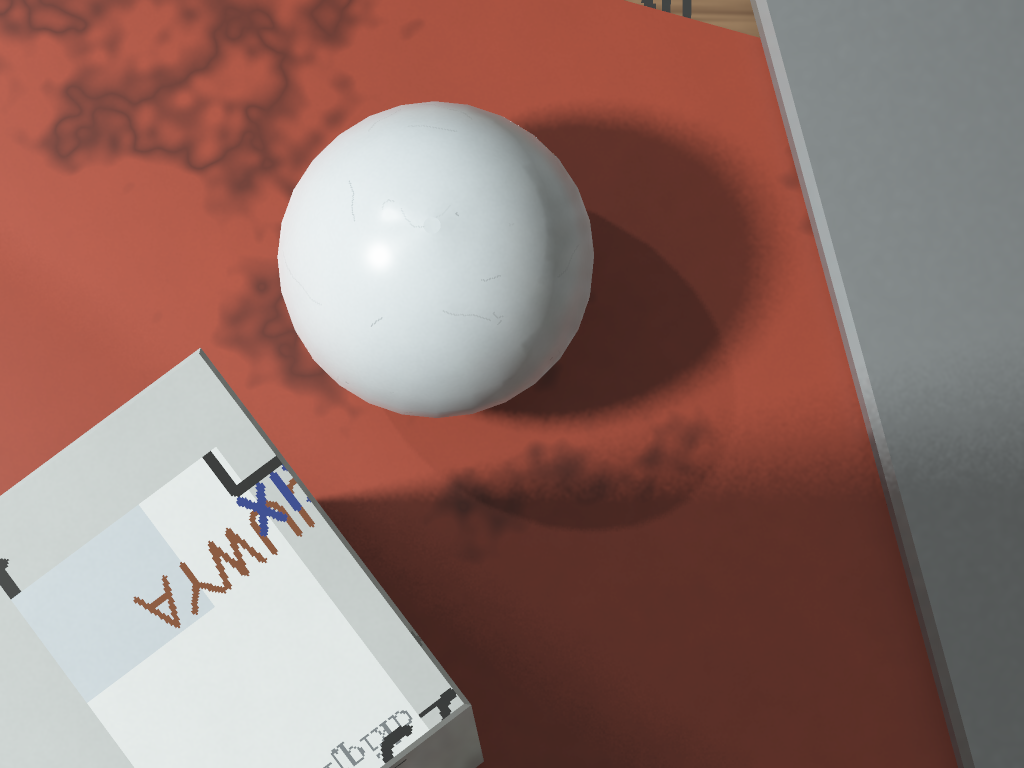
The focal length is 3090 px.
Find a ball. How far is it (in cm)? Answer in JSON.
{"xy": [436, 259], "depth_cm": 62.1}
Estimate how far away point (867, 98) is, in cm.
68.2
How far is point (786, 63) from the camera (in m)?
0.68
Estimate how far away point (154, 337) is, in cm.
68.5
